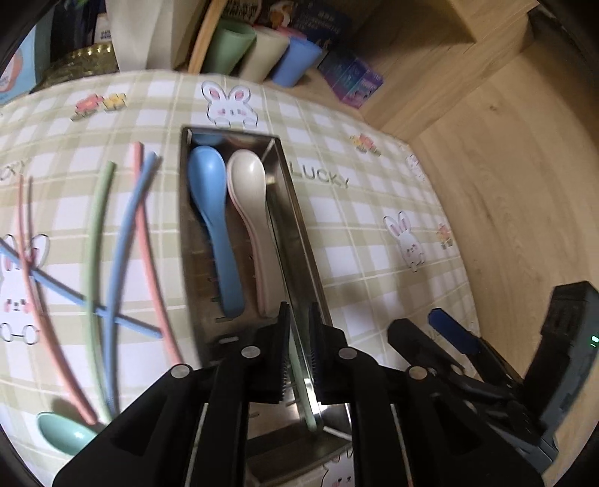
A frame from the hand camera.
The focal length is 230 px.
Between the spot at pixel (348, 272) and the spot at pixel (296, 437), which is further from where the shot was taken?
the spot at pixel (348, 272)

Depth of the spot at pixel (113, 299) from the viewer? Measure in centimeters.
12.2 cm

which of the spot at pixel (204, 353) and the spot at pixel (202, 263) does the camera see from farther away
the spot at pixel (202, 263)

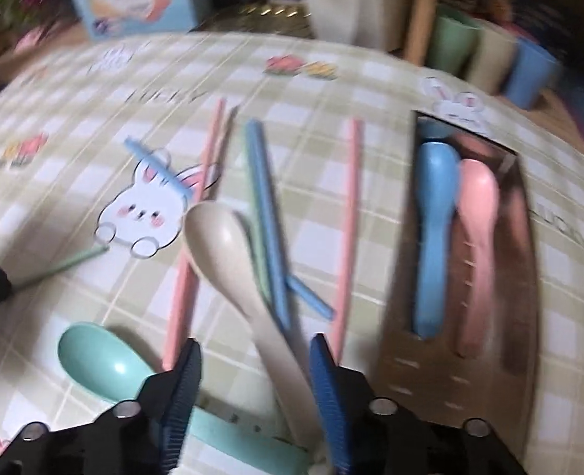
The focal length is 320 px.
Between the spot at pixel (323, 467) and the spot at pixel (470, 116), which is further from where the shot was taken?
the spot at pixel (470, 116)

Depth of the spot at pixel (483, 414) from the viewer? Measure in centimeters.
14.3 cm

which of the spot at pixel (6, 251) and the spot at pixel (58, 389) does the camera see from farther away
the spot at pixel (6, 251)

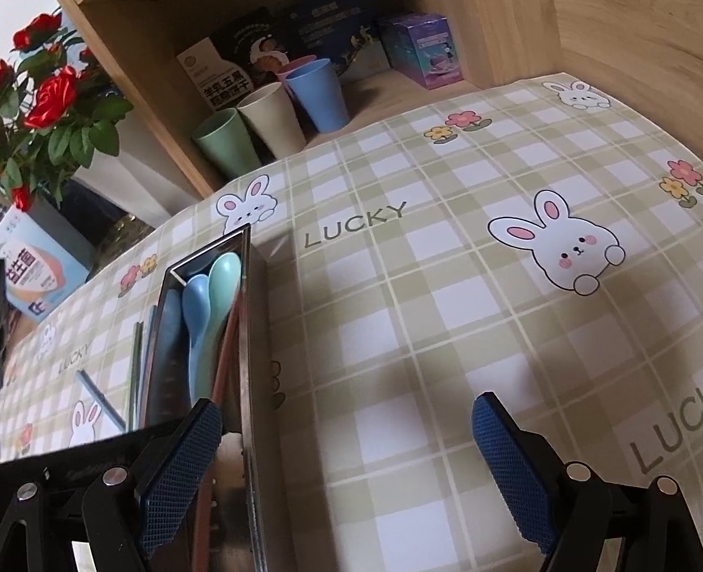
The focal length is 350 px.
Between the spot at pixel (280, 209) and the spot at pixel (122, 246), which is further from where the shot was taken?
the spot at pixel (122, 246)

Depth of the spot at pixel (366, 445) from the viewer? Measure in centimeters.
17.4 cm

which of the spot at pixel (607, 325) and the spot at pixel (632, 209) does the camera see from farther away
the spot at pixel (632, 209)

